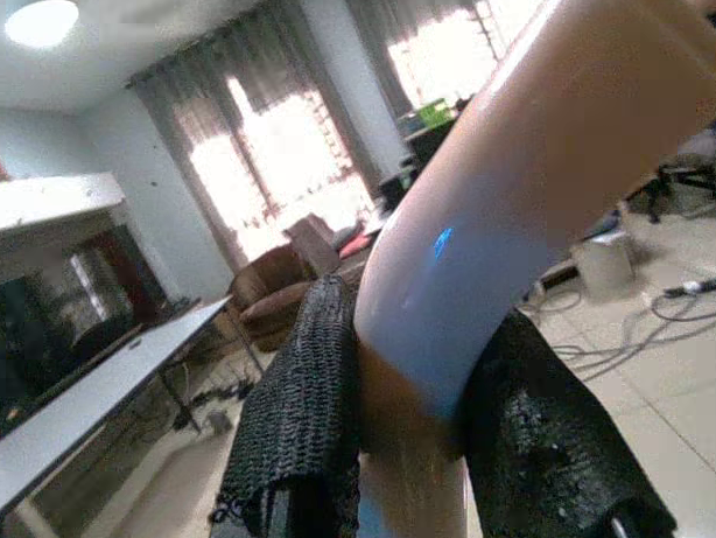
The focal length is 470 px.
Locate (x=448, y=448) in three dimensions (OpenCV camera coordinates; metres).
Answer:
(0.014, 0.029, 0.075)

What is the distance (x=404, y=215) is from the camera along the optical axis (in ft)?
0.226

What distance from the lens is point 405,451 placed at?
0.076 m

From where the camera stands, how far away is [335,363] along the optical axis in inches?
2.71

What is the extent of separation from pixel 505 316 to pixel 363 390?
24 millimetres

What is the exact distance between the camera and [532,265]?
0.207 ft

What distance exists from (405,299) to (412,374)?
0.037 ft

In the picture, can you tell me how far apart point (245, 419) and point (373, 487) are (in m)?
0.029

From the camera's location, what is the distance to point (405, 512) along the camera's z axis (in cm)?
8.3

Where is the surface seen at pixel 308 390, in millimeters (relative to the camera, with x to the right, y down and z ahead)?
(-7, 16, 63)

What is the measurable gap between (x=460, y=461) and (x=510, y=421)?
0.97 inches

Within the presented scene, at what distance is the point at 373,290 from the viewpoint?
7.1 centimetres

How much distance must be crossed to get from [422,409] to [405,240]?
0.026 metres

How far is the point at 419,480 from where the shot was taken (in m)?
0.079

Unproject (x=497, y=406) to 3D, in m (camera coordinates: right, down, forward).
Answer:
(0.018, 0.018, 0.061)

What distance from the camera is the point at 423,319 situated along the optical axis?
0.213 ft

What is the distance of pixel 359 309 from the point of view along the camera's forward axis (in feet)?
0.243
